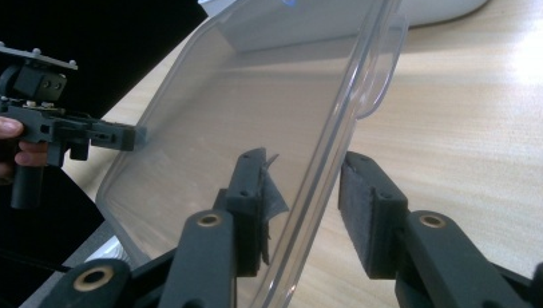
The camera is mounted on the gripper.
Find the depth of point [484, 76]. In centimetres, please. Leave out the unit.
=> 17.8
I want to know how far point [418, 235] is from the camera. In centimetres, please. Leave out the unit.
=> 6.4
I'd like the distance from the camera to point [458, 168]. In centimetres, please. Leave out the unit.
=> 14.9
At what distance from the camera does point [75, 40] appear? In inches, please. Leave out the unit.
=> 37.9
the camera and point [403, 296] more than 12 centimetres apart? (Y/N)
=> N.
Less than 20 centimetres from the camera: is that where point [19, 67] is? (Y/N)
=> N.
